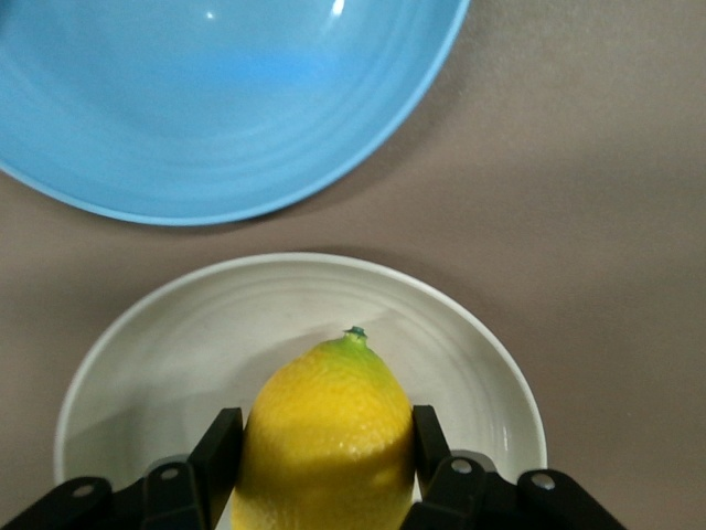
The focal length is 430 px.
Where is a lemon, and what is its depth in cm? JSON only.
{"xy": [327, 463], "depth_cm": 12.2}
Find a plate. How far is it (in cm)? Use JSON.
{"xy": [174, 110], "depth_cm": 15.5}
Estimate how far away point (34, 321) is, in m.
0.18
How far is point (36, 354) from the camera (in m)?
0.18
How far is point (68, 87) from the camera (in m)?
0.15
